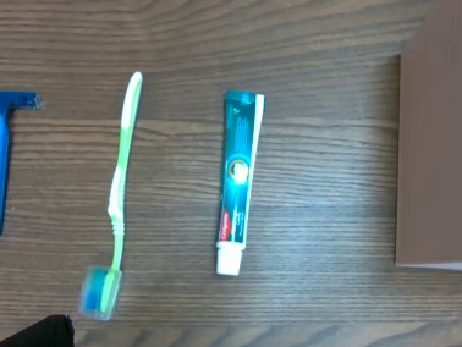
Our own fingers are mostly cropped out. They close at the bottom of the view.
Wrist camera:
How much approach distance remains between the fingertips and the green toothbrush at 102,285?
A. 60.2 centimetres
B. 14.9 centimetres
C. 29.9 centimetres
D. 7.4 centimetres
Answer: B
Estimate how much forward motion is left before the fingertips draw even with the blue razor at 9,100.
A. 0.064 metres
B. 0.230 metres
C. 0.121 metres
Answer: B
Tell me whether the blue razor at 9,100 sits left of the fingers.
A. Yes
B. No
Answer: A
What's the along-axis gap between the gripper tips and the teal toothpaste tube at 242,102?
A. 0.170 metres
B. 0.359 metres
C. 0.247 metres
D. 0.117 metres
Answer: C
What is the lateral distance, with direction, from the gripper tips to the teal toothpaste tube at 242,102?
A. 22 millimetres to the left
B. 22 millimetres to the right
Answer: A
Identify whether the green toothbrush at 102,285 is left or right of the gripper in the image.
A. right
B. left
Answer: B
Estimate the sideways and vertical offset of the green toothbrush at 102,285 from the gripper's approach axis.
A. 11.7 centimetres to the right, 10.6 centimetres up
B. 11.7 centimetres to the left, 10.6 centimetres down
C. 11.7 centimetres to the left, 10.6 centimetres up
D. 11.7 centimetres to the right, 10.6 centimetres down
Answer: B
